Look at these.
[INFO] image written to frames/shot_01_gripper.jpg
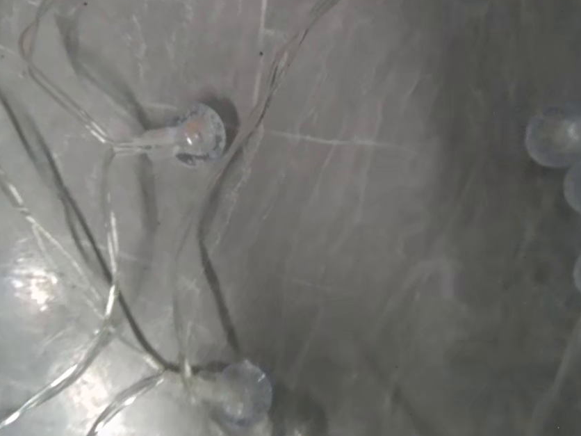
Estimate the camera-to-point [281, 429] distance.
134mm
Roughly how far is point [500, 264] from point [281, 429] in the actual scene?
78mm
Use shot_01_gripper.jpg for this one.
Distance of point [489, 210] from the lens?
145mm
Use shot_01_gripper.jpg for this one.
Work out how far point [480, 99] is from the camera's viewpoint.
146mm
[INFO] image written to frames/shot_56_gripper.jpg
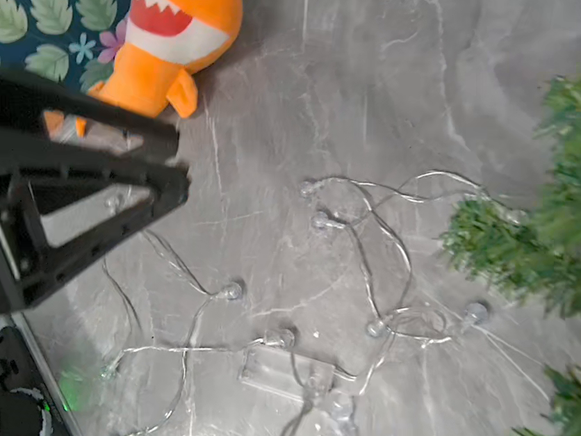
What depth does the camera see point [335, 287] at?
416mm
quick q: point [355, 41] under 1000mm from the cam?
Yes
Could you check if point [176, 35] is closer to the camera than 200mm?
No
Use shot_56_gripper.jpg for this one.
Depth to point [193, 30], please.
461mm
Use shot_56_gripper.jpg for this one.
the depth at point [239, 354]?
411mm
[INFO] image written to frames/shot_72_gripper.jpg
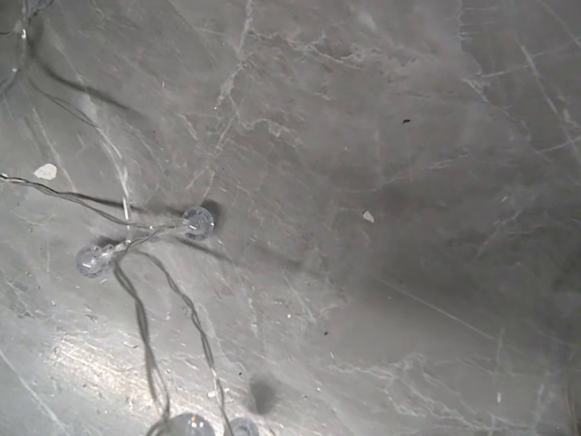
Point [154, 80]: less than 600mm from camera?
Yes
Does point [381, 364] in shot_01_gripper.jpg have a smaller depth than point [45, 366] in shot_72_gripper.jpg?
Yes
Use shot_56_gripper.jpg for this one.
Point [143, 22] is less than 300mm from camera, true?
No
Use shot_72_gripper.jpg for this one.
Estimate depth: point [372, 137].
241mm
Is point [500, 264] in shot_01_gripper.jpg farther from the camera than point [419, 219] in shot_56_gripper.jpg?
No
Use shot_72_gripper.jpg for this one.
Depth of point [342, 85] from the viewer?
244mm
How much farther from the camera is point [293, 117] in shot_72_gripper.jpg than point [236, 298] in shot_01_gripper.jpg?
109mm
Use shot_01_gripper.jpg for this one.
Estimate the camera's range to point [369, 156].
142mm
